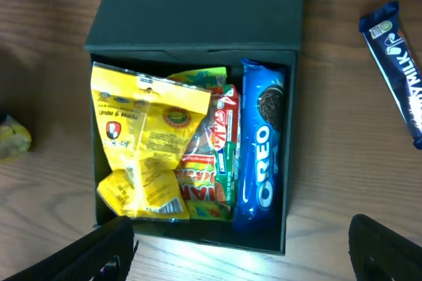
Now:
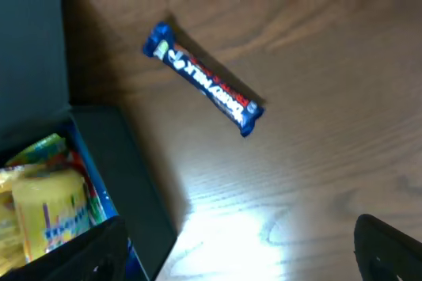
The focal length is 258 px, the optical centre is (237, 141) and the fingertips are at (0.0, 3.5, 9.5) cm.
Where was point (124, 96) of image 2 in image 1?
[305, 59]
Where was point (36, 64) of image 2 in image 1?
out of view
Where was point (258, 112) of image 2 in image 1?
out of view
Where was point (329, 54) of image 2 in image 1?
out of view
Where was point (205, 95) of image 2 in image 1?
[389, 91]
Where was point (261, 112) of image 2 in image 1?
out of view
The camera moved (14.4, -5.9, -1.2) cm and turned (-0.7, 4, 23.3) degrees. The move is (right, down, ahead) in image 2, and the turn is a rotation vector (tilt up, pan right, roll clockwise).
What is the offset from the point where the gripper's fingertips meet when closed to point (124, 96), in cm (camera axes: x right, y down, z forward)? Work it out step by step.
Same point in image 1: (305, 59)
Lens distortion: small
With the camera's turn undone = (305, 59) rotated by (0.7, -4, -23.3) degrees = (249, 40)
Disparity in x = 249 - 124 = 125 px
Pixels from centre = 249 - 237 = 12 px
Depth = (focal length * move right - pixels from centre * move ahead) / disparity = (258 * 14.4 - 12 * (-1.2)) / 125 = (3715.2 - (-14.4)) / 125 = 3729.6 / 125 = 29.8 cm
Right of the camera = (x - centre x) * depth / focal length = (124 - 237) * 29.8 / 258 = -13.1 cm
Down from the camera = (y - centre y) * depth / focal length = (96 - 141) * 29.8 / 258 = -5.2 cm
Offset = (right, down, depth) - fingertips = (-13.1, -5.2, 29.8) - (0.0, 3.5, 9.5) = (-13.1, -8.7, 20.3) cm
Between the fingers? no
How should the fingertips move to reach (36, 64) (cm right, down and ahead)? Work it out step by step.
Same point in image 1: out of view, so can't triangulate
Depth: about 23.6 cm
Right of the camera: about -18.6 cm
Down from the camera: about -7.1 cm
Offset = (right, down, depth) - fingertips = (-18.6, -7.1, 23.6) - (0.0, 3.5, 9.5) = (-18.6, -10.6, 14.1) cm
Between the fingers? no
